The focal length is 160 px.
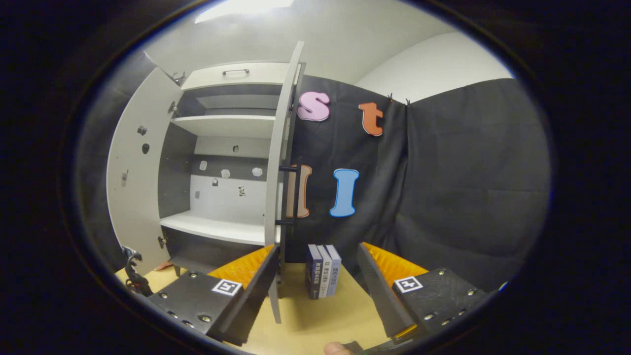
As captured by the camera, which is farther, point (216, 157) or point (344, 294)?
point (216, 157)

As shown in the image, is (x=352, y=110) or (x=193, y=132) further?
(x=352, y=110)

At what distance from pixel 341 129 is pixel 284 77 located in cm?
46.8

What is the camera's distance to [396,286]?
2.51 inches

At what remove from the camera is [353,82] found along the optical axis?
1693 millimetres

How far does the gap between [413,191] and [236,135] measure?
0.978 metres

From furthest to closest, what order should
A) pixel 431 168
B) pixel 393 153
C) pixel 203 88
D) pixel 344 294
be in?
pixel 393 153, pixel 431 168, pixel 344 294, pixel 203 88

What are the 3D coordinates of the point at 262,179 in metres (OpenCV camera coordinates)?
(-0.265, -0.009, 0.740)

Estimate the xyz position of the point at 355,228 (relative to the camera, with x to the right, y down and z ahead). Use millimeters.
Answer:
(223, 309, 843)

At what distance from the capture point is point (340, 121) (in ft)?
2.748

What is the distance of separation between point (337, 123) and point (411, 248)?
2.937 feet

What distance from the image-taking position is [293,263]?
0.835 m

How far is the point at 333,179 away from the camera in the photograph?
83.1cm

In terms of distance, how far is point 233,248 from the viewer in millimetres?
566

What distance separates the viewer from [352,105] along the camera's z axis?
851 millimetres

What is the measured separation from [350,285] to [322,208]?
1.659ft

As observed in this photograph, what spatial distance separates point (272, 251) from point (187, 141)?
2.561 feet

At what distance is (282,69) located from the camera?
1.549 feet

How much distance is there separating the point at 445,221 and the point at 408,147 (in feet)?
1.780

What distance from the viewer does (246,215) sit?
72.6 cm

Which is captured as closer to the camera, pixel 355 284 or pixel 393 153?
pixel 355 284

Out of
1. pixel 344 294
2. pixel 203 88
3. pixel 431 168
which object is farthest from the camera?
pixel 431 168

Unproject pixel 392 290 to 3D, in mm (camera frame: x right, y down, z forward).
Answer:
(46, 76, 65)
